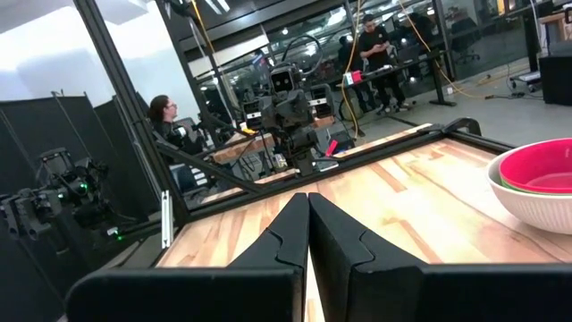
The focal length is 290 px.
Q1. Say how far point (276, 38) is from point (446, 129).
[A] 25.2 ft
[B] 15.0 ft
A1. B

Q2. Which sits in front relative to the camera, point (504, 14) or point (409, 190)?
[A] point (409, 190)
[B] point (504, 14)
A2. A

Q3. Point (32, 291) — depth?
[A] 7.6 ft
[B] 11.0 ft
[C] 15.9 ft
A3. A

